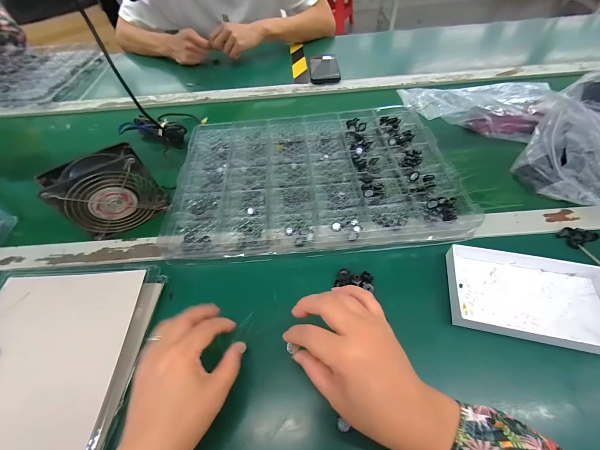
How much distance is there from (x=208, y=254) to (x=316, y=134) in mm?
315

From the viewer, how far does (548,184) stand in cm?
43.3

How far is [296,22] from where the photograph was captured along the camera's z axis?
80.2 cm

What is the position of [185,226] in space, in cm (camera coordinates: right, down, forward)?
(-17.2, 0.2, 40.7)

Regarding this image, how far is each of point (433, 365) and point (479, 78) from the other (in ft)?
2.266

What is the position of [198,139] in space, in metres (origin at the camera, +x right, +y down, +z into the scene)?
(-0.199, -0.168, 0.533)

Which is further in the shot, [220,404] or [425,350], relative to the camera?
[425,350]

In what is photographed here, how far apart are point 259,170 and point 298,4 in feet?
2.305

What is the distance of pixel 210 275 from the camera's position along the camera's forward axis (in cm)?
37.9

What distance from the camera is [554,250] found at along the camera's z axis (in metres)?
0.382

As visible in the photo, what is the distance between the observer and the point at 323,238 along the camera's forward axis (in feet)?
1.273

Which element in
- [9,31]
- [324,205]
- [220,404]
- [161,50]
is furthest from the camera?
[9,31]

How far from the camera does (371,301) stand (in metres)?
0.248

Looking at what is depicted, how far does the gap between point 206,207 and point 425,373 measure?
0.367 m

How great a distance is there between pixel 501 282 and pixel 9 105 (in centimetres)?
113.7

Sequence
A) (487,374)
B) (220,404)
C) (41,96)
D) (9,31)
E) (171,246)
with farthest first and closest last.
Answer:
(9,31) → (41,96) → (171,246) → (487,374) → (220,404)

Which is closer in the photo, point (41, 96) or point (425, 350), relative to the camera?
point (425, 350)

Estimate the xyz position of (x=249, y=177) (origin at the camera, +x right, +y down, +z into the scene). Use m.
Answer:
(-0.089, -0.082, 0.472)

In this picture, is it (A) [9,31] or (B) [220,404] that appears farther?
(A) [9,31]

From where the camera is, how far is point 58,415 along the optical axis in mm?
362

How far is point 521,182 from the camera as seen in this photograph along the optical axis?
459 millimetres

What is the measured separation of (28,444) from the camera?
338 millimetres

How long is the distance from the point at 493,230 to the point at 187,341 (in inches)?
16.55
